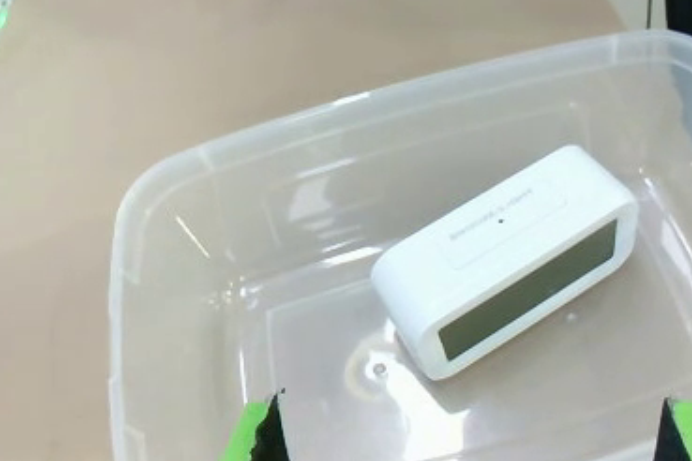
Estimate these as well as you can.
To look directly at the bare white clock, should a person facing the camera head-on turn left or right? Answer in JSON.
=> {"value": "left"}
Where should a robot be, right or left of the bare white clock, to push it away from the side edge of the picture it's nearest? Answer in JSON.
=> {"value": "right"}
